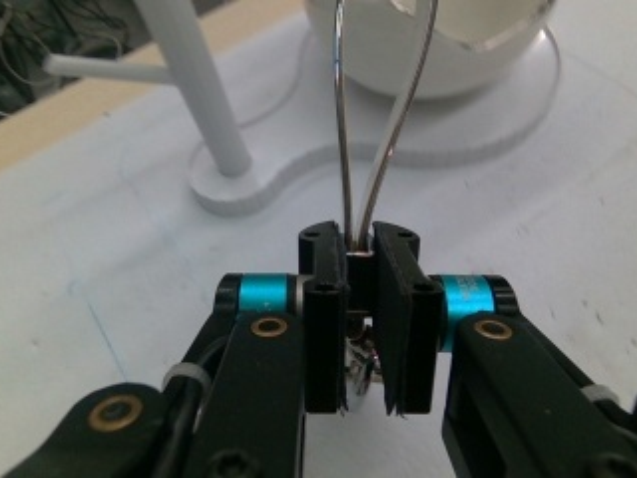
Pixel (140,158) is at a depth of 281 mm.
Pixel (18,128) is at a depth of 333 mm.
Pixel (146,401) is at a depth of 57 mm.
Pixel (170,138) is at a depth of 287 mm.
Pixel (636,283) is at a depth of 212 mm.
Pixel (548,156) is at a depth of 253 mm.
